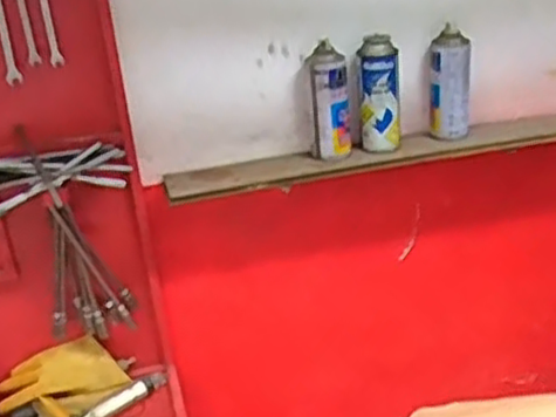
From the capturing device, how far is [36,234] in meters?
1.263

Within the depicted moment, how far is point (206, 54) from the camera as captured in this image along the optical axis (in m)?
1.220

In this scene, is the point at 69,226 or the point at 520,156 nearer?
the point at 69,226

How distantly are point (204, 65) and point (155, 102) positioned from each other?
0.093 meters

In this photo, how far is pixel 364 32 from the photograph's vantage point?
1.228 metres

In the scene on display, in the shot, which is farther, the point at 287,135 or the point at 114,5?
the point at 287,135

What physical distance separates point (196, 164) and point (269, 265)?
0.815 ft

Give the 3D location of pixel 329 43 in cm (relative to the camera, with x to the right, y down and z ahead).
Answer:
(7.9, -24.9, 122.9)

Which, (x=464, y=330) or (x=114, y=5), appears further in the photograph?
(x=464, y=330)

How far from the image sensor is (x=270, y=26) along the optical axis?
122.1cm

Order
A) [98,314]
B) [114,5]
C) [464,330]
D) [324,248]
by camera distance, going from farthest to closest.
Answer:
[464,330] > [324,248] > [98,314] > [114,5]

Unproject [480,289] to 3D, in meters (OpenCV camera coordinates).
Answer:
(0.388, 0.156, 1.513)

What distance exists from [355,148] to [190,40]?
0.992 feet

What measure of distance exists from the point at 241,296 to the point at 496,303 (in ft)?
1.648

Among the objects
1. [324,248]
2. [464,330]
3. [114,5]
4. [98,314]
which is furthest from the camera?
[464,330]

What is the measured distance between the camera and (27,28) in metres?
1.122

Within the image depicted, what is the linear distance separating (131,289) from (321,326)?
39.0 centimetres

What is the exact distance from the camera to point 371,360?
1.564 m

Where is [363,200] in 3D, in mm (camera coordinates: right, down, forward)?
(143, -12, 1340)

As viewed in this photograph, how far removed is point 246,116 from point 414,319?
0.532 meters

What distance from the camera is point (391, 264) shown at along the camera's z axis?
1442 millimetres

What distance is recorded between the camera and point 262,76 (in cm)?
125.0

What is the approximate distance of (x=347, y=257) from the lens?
1.428 metres
